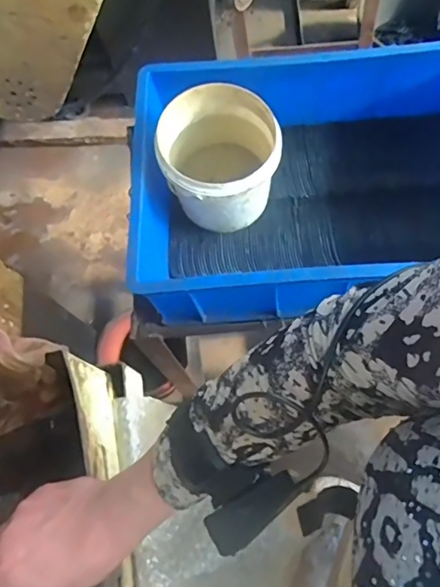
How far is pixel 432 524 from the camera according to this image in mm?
225

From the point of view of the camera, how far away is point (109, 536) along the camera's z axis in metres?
0.39

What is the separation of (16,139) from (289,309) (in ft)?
4.25

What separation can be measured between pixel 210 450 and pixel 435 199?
605 millimetres

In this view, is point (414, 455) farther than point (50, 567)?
No

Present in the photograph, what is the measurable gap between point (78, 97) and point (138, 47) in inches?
13.87

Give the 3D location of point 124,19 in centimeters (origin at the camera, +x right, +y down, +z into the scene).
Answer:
(-23.2, -67.7, 123.9)

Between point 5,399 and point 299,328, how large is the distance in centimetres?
40.8

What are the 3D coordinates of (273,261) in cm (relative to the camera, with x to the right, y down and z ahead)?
(8.1, -4.9, 74.9)

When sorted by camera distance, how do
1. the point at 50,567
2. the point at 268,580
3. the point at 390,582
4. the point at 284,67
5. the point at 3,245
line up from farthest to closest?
1. the point at 3,245
2. the point at 284,67
3. the point at 268,580
4. the point at 50,567
5. the point at 390,582

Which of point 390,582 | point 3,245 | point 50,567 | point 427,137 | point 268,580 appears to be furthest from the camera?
point 3,245

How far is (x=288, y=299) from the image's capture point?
68.5 cm

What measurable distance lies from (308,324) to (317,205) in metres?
0.48

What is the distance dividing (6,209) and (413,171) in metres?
1.26

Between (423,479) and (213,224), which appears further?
(213,224)

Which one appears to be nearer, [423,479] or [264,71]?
[423,479]

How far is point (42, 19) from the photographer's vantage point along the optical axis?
113.1cm

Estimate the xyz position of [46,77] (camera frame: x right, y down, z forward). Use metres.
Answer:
(-0.437, -0.552, 1.300)

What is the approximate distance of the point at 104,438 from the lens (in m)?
0.54

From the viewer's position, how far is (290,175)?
0.79 metres

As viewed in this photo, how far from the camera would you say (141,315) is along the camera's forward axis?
28.77 inches

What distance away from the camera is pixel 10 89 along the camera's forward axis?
4.423ft

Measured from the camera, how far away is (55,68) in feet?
4.17
